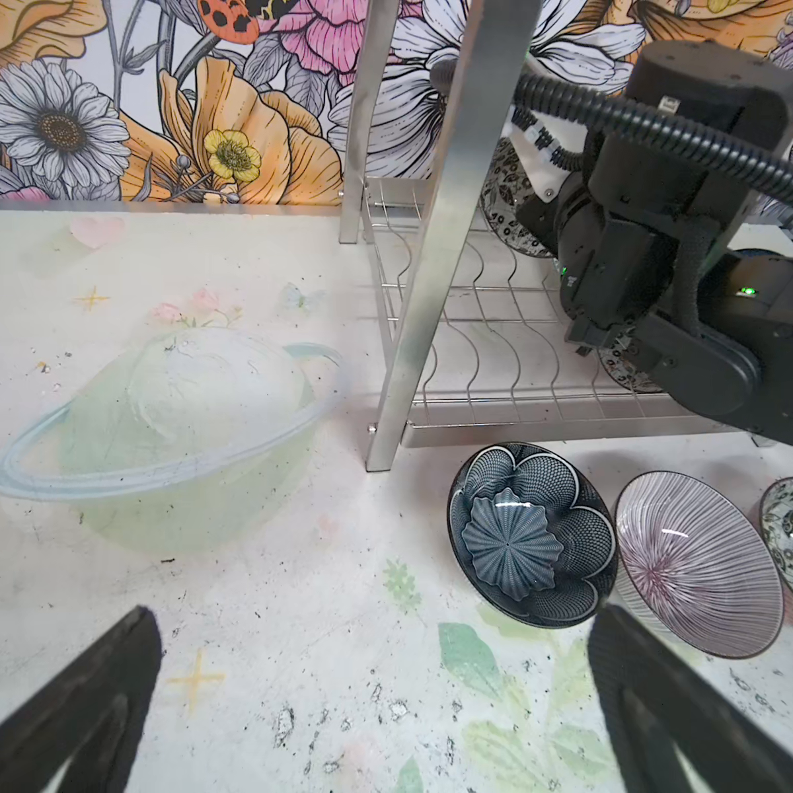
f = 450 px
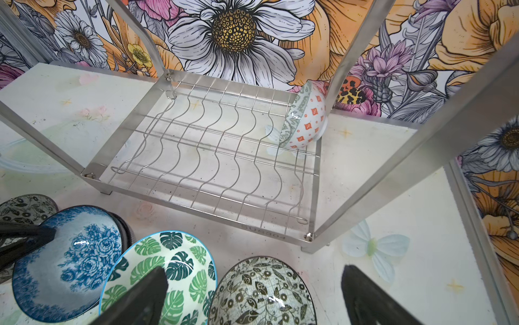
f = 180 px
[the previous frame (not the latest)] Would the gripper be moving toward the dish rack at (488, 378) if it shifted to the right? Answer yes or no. yes
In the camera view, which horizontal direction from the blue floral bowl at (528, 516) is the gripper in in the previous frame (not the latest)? left
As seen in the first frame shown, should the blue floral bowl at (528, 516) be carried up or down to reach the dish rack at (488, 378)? up
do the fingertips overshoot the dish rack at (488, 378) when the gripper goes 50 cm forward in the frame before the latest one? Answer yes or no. yes
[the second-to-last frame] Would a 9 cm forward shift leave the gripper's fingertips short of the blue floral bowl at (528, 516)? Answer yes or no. yes
